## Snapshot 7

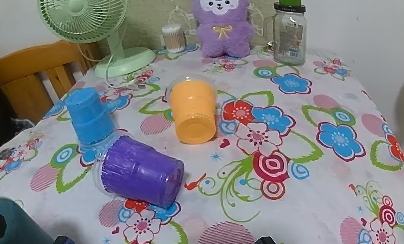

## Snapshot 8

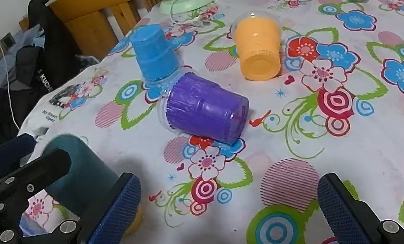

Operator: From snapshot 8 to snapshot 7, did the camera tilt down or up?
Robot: up
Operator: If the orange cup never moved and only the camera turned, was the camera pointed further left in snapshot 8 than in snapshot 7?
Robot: yes
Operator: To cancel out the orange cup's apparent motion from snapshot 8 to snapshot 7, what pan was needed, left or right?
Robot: left
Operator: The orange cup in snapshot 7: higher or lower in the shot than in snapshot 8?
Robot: lower
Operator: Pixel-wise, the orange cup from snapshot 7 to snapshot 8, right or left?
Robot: right
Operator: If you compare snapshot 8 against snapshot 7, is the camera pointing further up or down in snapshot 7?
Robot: up
